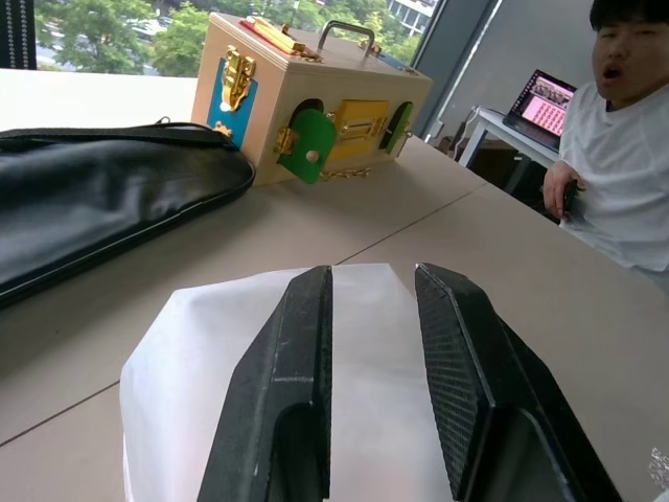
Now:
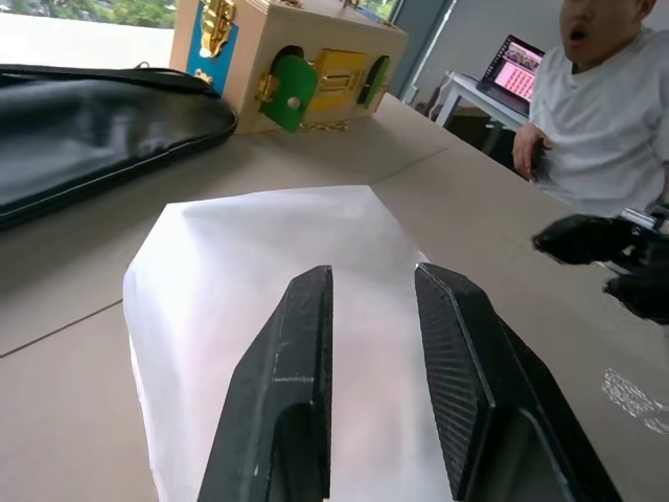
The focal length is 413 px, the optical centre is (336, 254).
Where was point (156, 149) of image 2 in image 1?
[168, 210]
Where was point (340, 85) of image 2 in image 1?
[361, 133]
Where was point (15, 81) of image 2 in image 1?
[35, 145]
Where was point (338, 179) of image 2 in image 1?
[356, 232]
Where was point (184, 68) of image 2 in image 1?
[204, 121]
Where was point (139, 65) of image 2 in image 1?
[160, 120]
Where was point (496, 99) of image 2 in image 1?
[523, 134]
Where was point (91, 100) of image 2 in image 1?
[107, 162]
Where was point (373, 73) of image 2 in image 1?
[396, 119]
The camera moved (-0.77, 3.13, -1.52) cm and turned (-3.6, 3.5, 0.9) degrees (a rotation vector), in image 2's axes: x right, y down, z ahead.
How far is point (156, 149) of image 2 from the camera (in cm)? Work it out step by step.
Same point in image 1: (168, 210)
Lens distortion: small
Without the rotation = (168, 210) rotated by (3.6, -3.5, -0.9) degrees = (135, 185)
Shift in y = 185 - 149 = 36 px
Pixels from centre = 185 - 254 = -69 px
Depth = (focal length × move down - pixels from centre × move ahead) / shift = (413 × 3.13 - (-69) × (-1.52)) / 36 = (1292.69 - 104.88) / 36 = 1187.81 / 36 = 33.0 cm
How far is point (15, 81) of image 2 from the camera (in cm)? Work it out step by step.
Same point in image 1: (35, 145)
Lens distortion: too large to triangulate
Depth ≈ 29.6 cm
